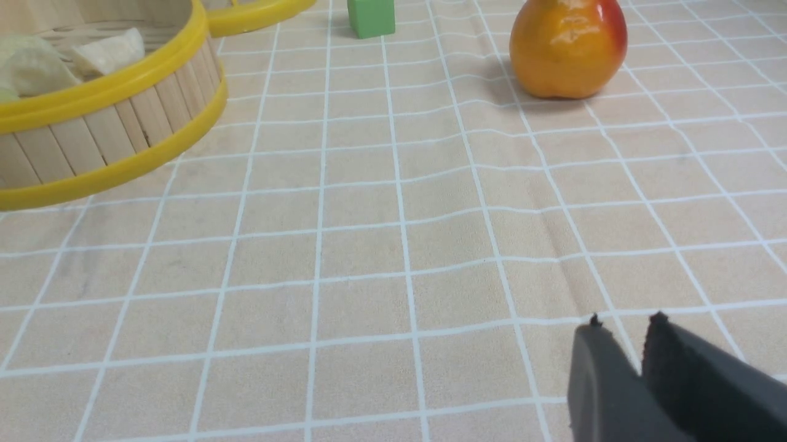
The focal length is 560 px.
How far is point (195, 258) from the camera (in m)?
0.308
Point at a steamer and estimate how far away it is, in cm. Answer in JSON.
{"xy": [93, 141], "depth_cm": 33.5}
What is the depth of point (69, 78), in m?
0.396
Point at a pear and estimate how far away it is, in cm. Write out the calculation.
Location: (565, 45)
Edge pixels: (509, 49), (626, 49)
Size in pixels = 626 - 509 = 117 px
True size ≈ 7.9 cm
Distance from the camera = focal length × true size / size in pixels = 560 × 7.9 / 117 = 37.8 cm
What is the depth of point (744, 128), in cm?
37.3
